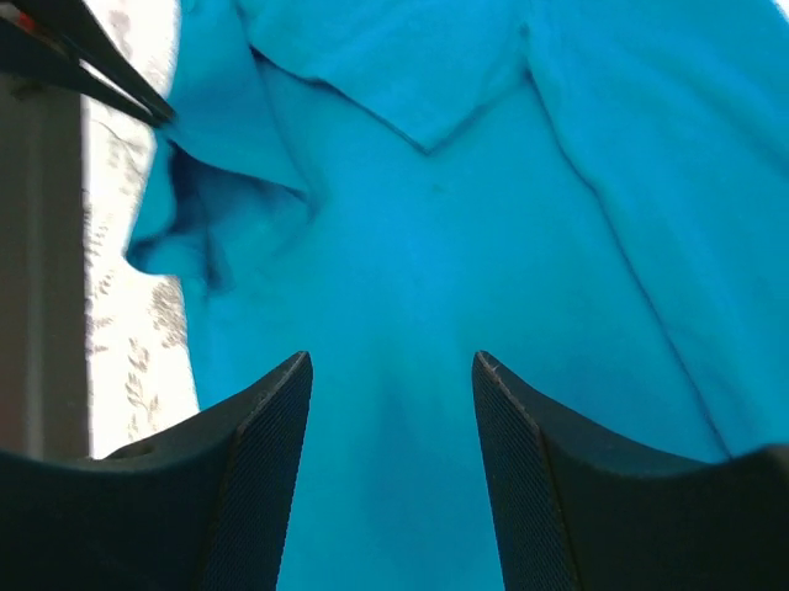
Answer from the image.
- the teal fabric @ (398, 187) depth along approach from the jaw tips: 5.1in
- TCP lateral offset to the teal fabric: right: 0.1in
